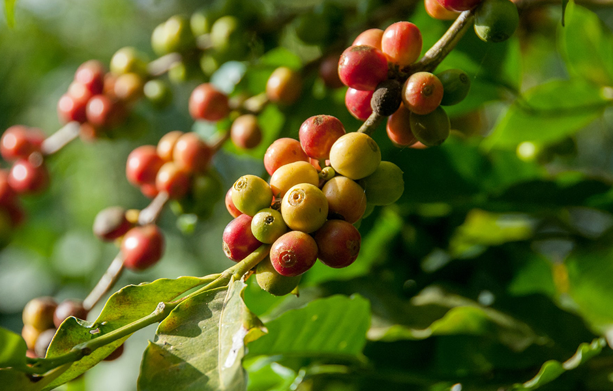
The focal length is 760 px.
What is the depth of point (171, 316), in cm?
19.7
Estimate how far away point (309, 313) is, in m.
0.262
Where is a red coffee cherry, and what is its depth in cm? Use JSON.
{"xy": [239, 238], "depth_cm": 19.9}
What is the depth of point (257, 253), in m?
0.199
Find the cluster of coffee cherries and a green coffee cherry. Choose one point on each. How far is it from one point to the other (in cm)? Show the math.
Cluster of coffee cherries: pixel (309, 201), depth: about 18.9 cm
Green coffee cherry: pixel (383, 184), depth: about 20.2 cm
Offset in the image plane: about 2.0 cm
Depth offset = 20.2 - 18.9 = 1.3 cm
Total distance = sqrt(offset in the image plane^2 + depth offset^2) = sqrt(2.0^2 + 1.3^2) = 2.4 cm
